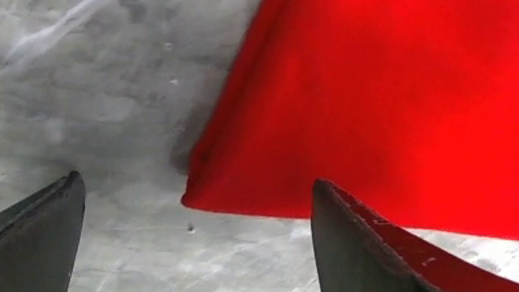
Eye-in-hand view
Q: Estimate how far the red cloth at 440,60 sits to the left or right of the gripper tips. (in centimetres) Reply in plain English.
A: Estimate: 7.0 cm right.
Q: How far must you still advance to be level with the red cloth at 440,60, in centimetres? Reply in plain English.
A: That'd be 2.8 cm.
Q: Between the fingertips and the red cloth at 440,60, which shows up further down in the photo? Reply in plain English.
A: The fingertips are further down in the photo.
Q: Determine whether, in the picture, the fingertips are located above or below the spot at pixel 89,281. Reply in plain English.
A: The fingertips appear above the spot at pixel 89,281 in the picture.
